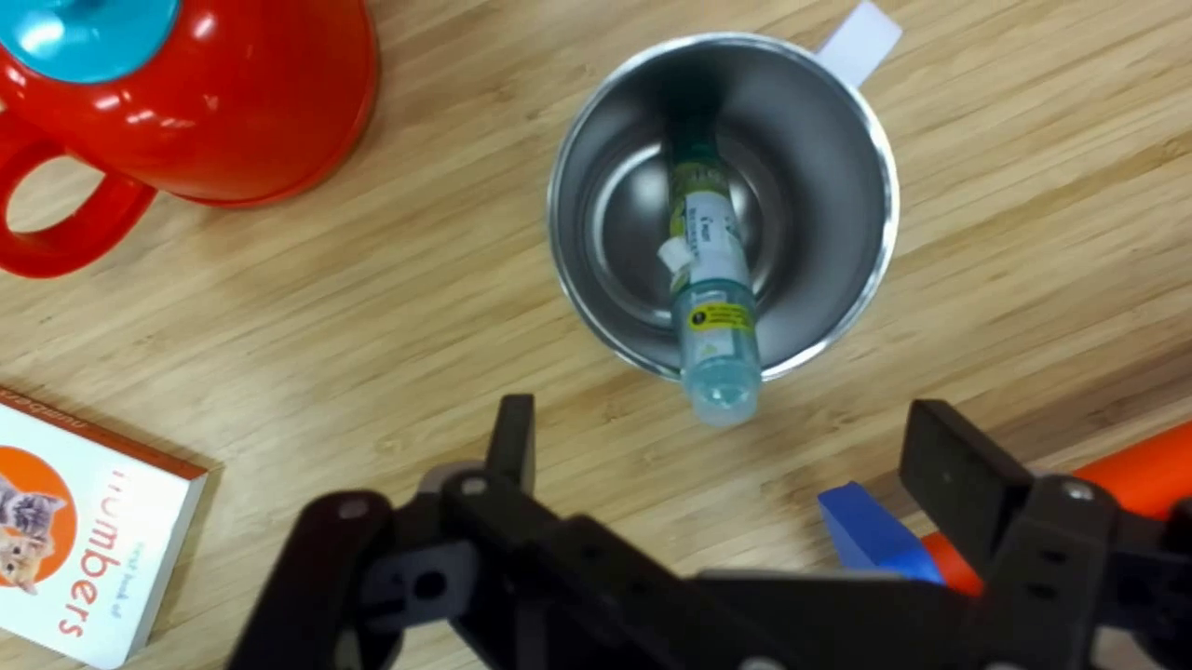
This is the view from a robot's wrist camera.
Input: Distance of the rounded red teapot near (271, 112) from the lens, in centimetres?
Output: Around 20.9 centimetres
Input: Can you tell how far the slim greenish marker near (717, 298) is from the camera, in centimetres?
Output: Around 16.4 centimetres
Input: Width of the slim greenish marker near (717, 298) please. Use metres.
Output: Around 0.020 metres
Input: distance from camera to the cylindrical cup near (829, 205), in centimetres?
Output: Around 20.5 centimetres
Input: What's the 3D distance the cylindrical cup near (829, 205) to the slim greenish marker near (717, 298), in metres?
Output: Around 0.065 metres
